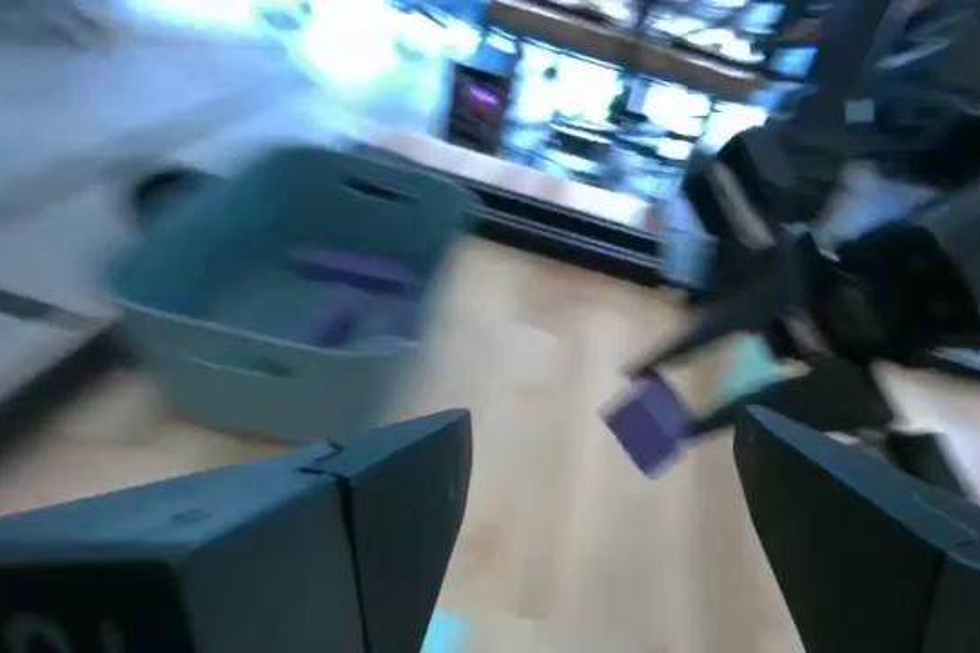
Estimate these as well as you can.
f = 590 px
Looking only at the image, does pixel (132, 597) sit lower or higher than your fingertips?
In the image, pixel (132, 597) appears lower than the fingertips.
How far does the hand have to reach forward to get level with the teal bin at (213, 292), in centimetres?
In the gripper's forward direction, the gap from the tips to the teal bin at (213, 292) measures 23.1 centimetres.
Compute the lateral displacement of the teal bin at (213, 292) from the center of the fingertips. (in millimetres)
Relative to the jaws, the side-to-side position of the teal bin at (213, 292) is 207 millimetres to the left.
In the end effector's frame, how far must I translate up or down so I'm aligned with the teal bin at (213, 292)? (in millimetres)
The up/down offset of the teal bin at (213, 292) from the tool axis, in the gripper's own frame, is 39 millimetres down.
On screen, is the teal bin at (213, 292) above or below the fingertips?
The teal bin at (213, 292) appears above the fingertips in the frame.
